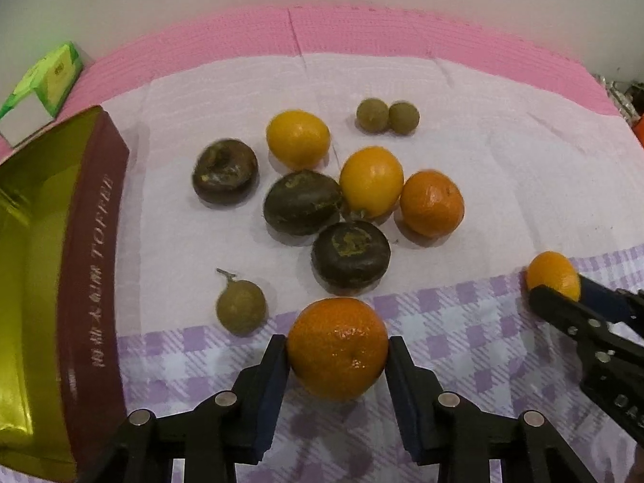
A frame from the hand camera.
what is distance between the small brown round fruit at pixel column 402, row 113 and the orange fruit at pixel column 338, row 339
About 0.163 m.

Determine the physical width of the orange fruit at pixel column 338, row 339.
About 0.038 m.

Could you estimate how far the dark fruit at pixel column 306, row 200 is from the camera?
About 0.141 m.

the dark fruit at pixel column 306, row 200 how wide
About 0.038 m.

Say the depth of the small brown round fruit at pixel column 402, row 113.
About 0.184 m.

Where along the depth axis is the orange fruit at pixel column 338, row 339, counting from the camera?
About 0.103 m.

